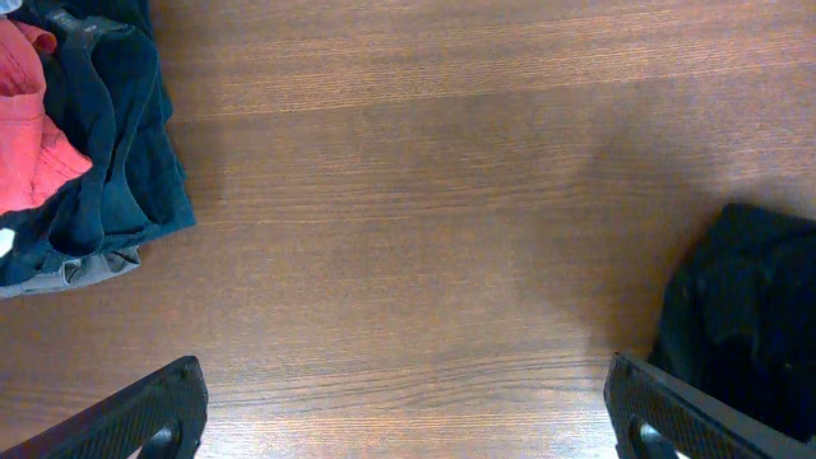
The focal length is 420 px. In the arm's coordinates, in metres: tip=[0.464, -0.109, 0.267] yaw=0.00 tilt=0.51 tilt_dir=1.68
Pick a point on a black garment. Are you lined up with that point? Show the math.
Black garment: pixel (735, 346)
Where the gripper would land: (425, 284)
Gap right in the picture ≈ 0.253 m
Gap up in the picture ≈ -0.044 m
Picture right, in the arm's axes = (cos(yaw), sin(yaw)) = (cos(0.00), sin(0.00)) = (1.000, 0.000)
Picture up, in the arm's axes = (-sin(yaw), cos(yaw)) = (0.000, 1.000)
Move = gap right × picture right + gap up × picture up = 0.253 × (1.000, 0.000) + (-0.044) × (0.000, 1.000) = (0.253, -0.044) m
New position = tip + move = (0.464, -0.109) + (0.253, -0.044) = (0.717, -0.153) m
Length of the move = √(0.253² + (-0.044)²) = 0.257 m
Lined up (within 0.02 m)? 0.257 ≥ 0.02, so no
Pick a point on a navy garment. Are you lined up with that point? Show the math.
Navy garment: pixel (123, 204)
Where the gripper would land: (425, 284)
Gap right in the picture ≈ -0.237 m
Gap up in the picture ≈ 0.063 m
Picture right, in the arm's axes = (cos(yaw), sin(yaw)) = (cos(0.00), sin(0.00)) = (1.000, 0.000)
Picture up, in the arm's axes = (-sin(yaw), cos(yaw)) = (0.000, 1.000)
Move = gap right × picture right + gap up × picture up = -0.237 × (1.000, 0.000) + 0.063 × (0.000, 1.000) = (-0.237, 0.063) m
New position = tip + move = (0.464, -0.109) + (-0.237, 0.063) = (0.227, -0.046) m
Length of the move = √((-0.237)² + 0.063²) = 0.245 m
Lined up (within 0.02 m)? 0.245 ≥ 0.02, so no
